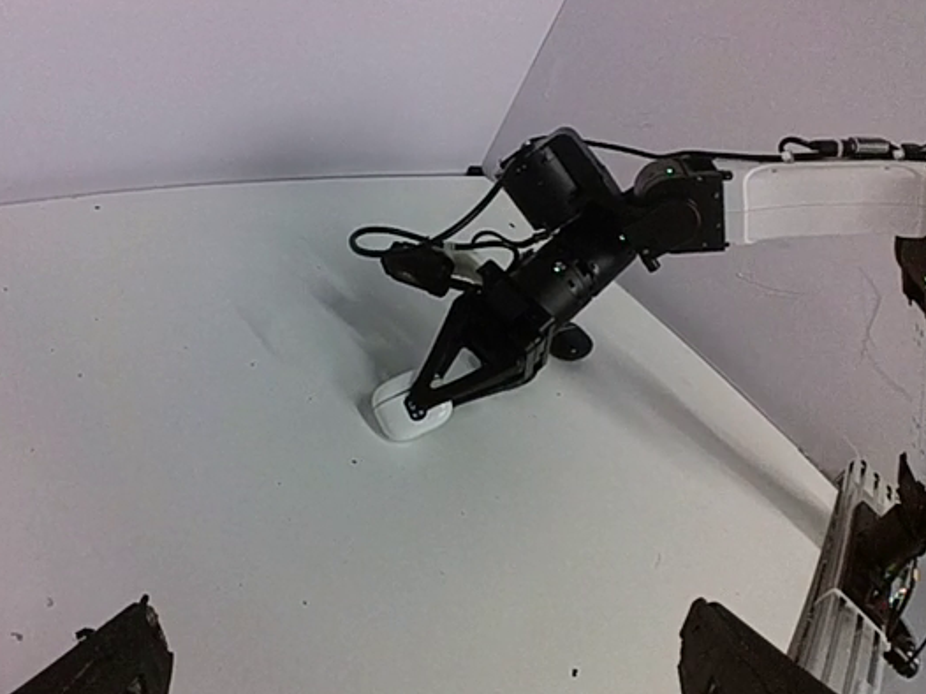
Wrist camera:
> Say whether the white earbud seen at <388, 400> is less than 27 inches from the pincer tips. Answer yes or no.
Yes
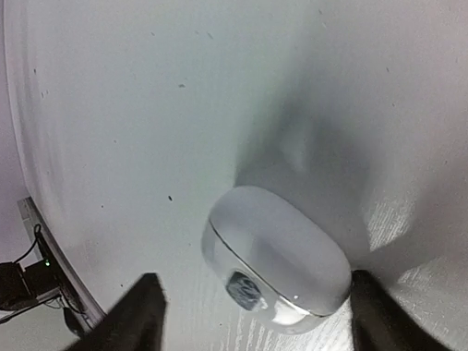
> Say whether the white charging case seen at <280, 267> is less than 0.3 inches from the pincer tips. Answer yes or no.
No
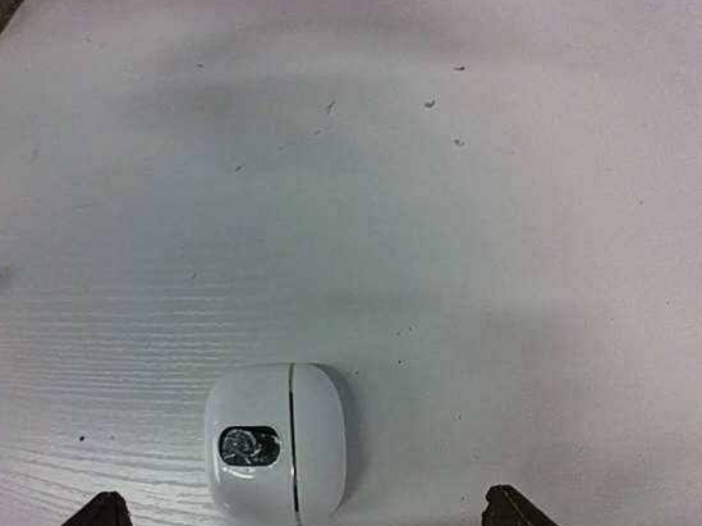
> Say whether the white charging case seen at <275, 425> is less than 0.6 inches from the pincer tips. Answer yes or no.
No
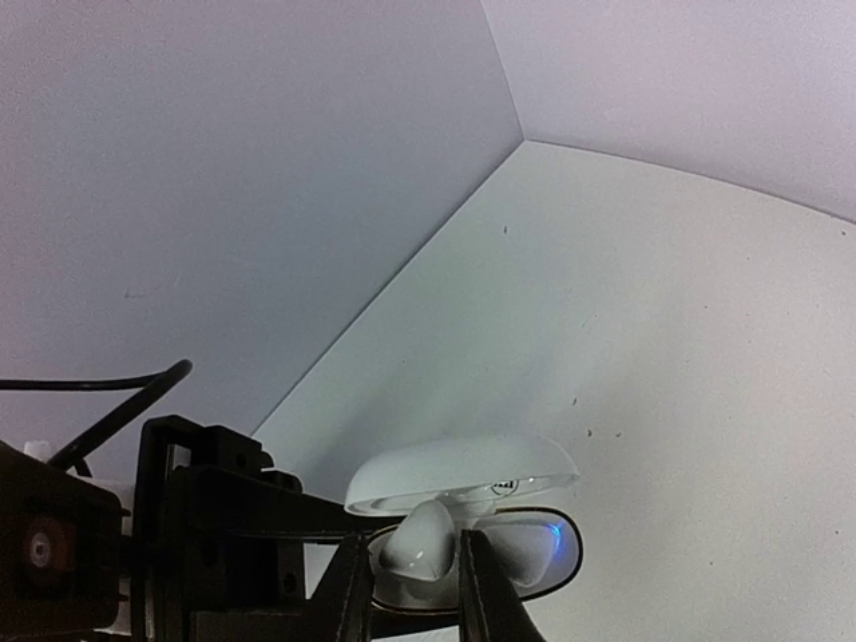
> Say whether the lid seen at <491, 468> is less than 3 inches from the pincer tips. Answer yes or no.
Yes
